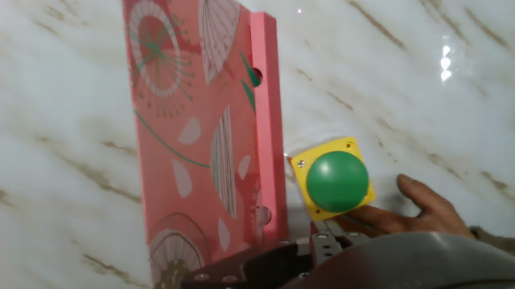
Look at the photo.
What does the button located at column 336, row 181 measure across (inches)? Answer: around 2.3 inches
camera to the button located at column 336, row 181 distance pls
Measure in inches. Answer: around 13.8 inches
